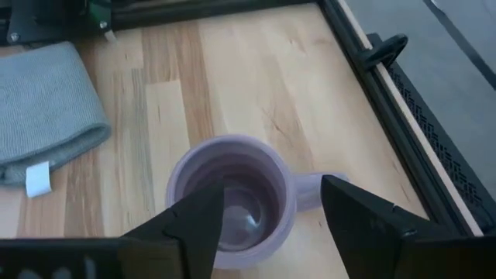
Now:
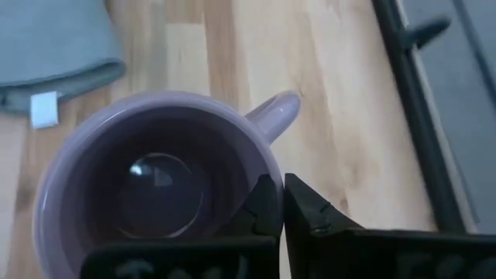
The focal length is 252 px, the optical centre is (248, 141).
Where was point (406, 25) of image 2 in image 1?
[368, 48]
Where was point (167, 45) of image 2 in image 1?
[147, 103]
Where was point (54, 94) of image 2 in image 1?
[47, 163]
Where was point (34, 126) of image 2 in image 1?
[29, 196]
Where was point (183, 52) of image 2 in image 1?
[162, 107]
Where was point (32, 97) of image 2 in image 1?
[27, 169]
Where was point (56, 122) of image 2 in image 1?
[49, 188]
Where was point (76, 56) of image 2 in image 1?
[65, 126]
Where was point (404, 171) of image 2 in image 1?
[394, 185]
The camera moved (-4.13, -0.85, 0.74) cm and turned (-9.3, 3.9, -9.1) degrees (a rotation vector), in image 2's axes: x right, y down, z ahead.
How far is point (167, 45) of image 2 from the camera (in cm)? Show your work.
In image 1: (147, 103)
Lens distortion: small
Without the rotation = (147, 103) rotated by (9.3, -3.9, 9.1) degrees = (133, 40)
Parallax in x = 133 − 167 = -34 px
Pixels from centre = 133 − 248 = -115 px
Depth = (focal length × move right − pixels from centre × move ahead) ÷ parallax = (252 × (-4.13) − (-115) × 0.74) ÷ (-34) = (-1040.76 − (-85.1)) ÷ (-34) = -955.66 ÷ (-34) = 28.1 cm
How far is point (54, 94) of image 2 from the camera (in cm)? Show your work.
In image 1: (47, 163)
Lens distortion: small
Without the rotation = (47, 163) rotated by (9.3, -3.9, 9.1) degrees = (17, 86)
Parallax in x = 17 − 54 = -37 px
Pixels from centre = 17 − 248 = -231 px
Depth = (focal length × move right − pixels from centre × move ahead) ÷ parallax = (252 × (-4.13) − (-231) × 0.74) ÷ (-37) = (-1040.76 − (-170.94)) ÷ (-37) = -869.82 ÷ (-37) = 23.5 cm
